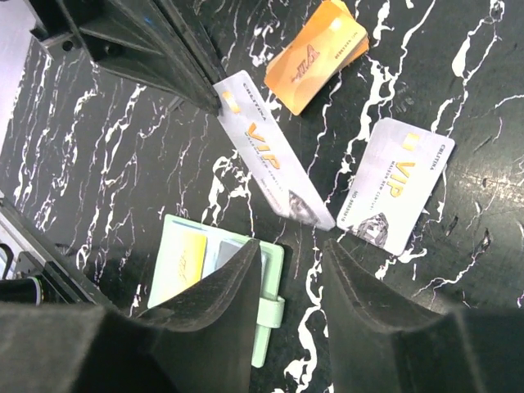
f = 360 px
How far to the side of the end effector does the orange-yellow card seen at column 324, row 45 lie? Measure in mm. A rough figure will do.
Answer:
28 to the right
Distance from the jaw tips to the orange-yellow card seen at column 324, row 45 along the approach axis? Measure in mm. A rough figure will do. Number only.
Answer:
201
